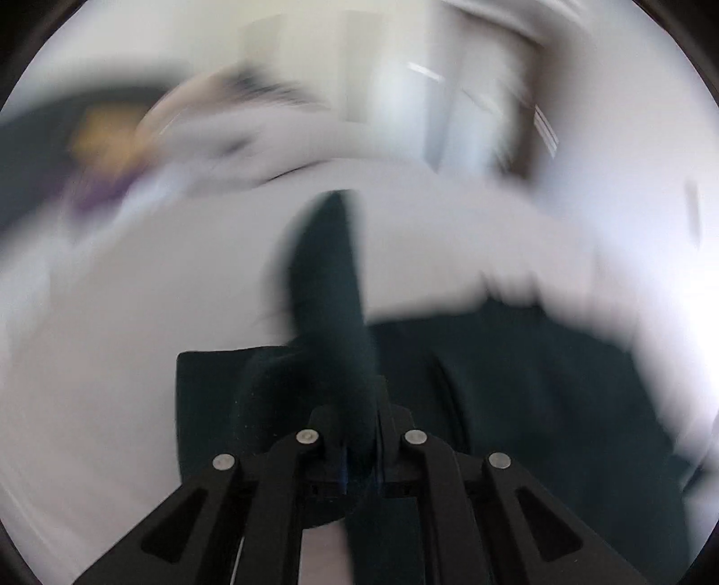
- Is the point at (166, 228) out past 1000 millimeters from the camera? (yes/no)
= no
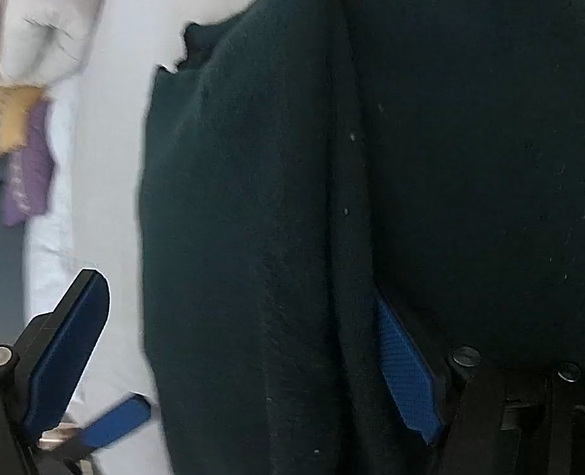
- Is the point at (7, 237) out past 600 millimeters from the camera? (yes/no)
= yes
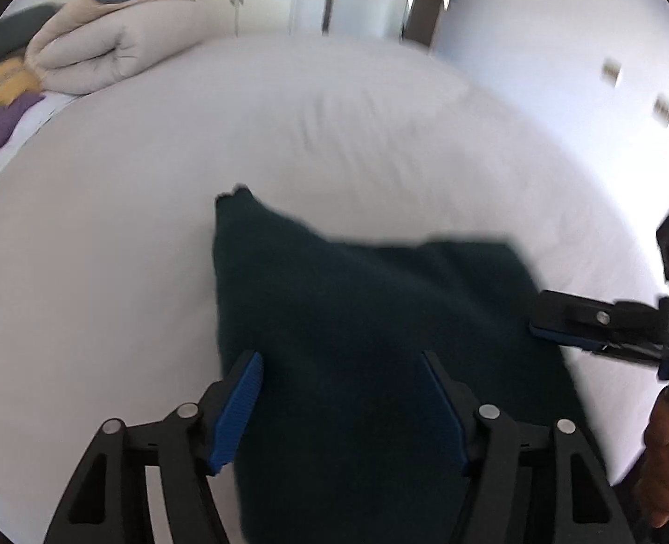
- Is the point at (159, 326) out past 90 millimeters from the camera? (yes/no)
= yes
